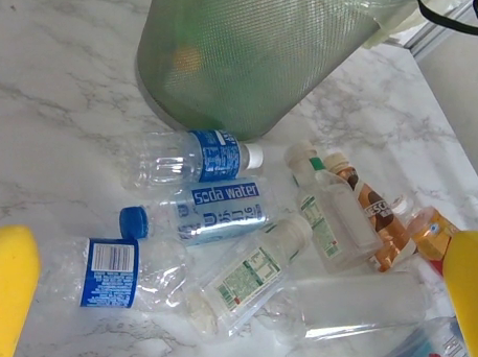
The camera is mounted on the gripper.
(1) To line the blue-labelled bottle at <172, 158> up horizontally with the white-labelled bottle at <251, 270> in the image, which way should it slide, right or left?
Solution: right
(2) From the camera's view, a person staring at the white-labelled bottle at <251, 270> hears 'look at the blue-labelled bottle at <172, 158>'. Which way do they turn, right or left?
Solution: left
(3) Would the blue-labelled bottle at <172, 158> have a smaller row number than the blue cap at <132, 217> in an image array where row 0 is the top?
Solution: yes
